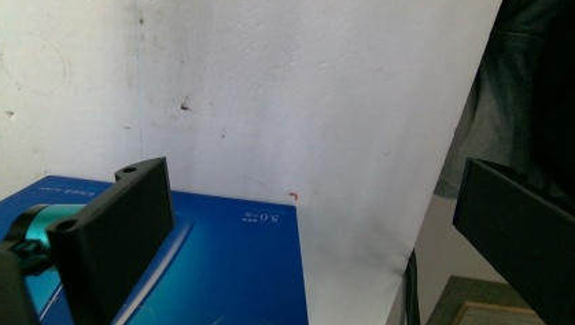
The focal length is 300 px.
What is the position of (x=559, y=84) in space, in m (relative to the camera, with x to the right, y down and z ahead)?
(0.284, -0.082, 0.310)

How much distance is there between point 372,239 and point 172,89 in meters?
0.251

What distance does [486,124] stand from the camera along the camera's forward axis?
359 millimetres

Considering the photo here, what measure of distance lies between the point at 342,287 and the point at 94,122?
1.014 ft

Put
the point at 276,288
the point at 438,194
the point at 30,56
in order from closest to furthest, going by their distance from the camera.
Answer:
the point at 276,288 → the point at 30,56 → the point at 438,194

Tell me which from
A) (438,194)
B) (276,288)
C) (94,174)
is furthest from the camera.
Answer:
(438,194)

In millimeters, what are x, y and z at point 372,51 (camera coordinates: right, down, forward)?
(73, -95, 254)

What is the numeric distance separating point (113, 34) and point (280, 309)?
24.6 centimetres

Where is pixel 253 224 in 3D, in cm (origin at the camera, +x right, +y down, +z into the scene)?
(-3.0, 5.4, 26.0)

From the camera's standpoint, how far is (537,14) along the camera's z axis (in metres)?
0.326

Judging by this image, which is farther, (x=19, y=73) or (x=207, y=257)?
(x=19, y=73)

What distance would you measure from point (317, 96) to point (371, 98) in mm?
49

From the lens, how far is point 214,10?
237 mm

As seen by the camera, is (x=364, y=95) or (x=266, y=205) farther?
(x=266, y=205)

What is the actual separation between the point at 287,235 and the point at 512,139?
0.300 meters

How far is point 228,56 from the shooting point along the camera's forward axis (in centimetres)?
25.0

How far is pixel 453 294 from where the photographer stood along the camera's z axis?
113.4 cm

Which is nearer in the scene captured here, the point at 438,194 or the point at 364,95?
the point at 364,95

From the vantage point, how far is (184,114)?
0.265 metres

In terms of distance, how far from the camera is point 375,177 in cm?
29.6

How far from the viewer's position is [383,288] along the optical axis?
349 millimetres

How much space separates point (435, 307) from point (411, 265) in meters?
1.045

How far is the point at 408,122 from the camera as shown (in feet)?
0.912
